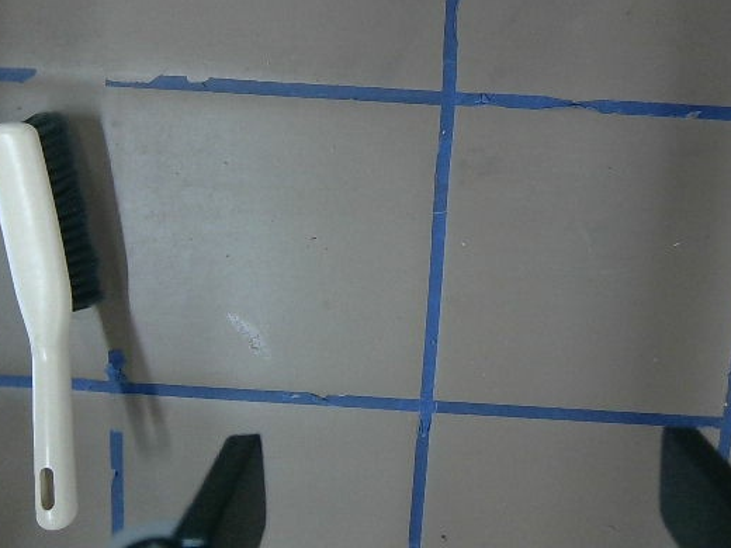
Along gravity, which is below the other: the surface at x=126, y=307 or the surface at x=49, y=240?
The surface at x=126, y=307.
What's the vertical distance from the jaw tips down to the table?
33.2 centimetres.
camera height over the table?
48.1 centimetres.
